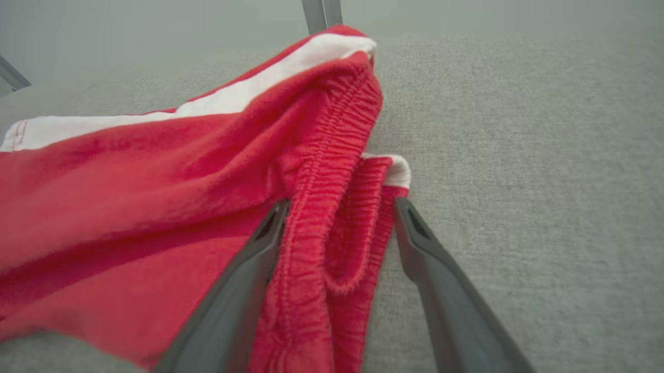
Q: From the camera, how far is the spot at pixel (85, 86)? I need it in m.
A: 0.275m or so.
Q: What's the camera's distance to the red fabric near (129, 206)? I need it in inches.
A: The depth is 4.0in.
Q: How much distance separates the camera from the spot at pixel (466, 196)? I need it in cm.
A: Approximately 11.1cm.
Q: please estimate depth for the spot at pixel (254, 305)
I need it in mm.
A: Depth: 72mm.
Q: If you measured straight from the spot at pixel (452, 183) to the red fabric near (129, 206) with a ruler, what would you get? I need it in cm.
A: They're about 13.7cm apart.
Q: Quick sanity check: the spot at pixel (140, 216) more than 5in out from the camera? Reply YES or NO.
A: NO
